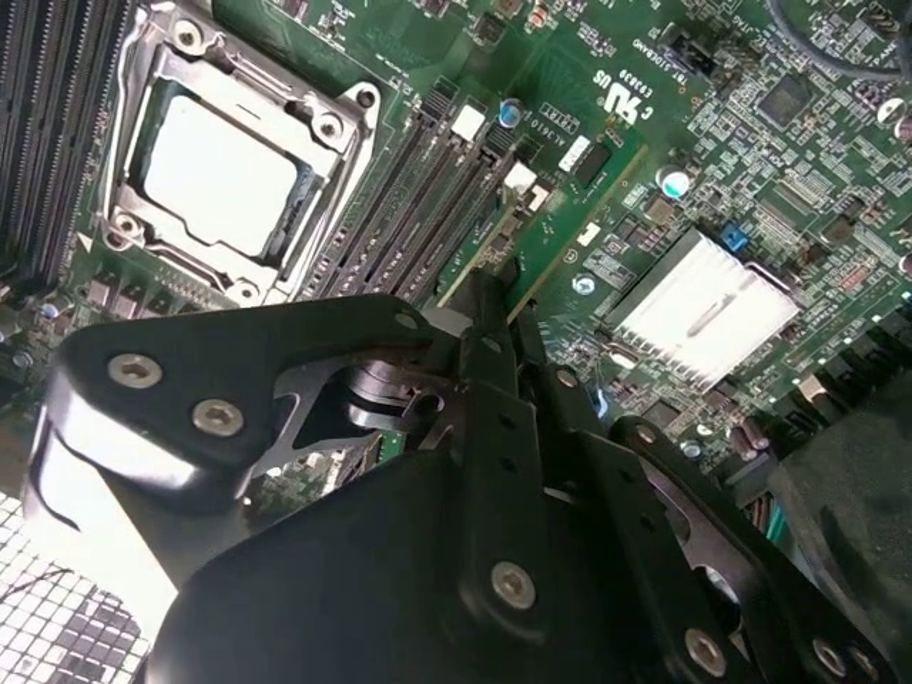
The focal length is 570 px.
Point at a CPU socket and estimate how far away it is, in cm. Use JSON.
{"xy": [235, 167], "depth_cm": 17.9}
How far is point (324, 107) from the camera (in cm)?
16.9
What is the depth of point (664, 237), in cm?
18.6
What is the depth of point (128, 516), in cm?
6.7
